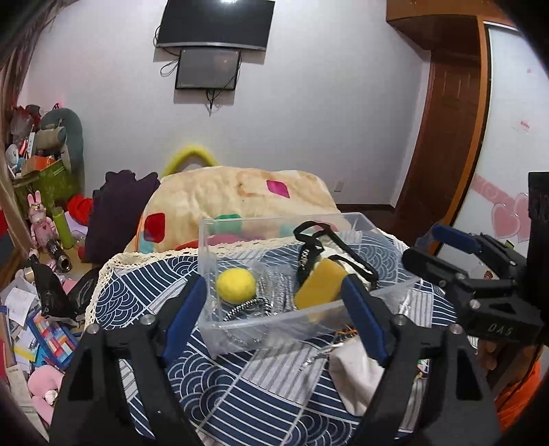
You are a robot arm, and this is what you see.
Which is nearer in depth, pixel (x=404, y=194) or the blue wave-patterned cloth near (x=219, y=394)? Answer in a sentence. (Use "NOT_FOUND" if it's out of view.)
The nearer to the camera, of pixel (x=404, y=194) and the blue wave-patterned cloth near (x=219, y=394), is the blue wave-patterned cloth near (x=219, y=394).
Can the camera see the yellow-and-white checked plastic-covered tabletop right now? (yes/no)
No.
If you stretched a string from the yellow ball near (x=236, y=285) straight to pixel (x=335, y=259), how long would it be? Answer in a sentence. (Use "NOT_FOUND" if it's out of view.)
The direct distance between the yellow ball near (x=236, y=285) and pixel (x=335, y=259) works out to 12.8 centimeters.
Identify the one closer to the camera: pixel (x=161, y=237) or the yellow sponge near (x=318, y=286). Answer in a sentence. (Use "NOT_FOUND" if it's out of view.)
For pixel (x=161, y=237) versus the yellow sponge near (x=318, y=286), closer to the camera is the yellow sponge near (x=318, y=286).
